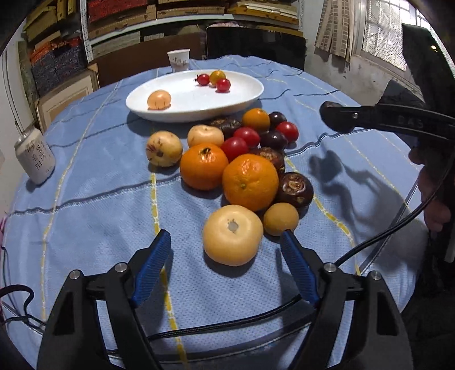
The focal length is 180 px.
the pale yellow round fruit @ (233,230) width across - 3.8 cm
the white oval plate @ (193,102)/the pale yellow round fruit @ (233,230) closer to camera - The pale yellow round fruit
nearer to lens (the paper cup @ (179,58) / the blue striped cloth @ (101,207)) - The blue striped cloth
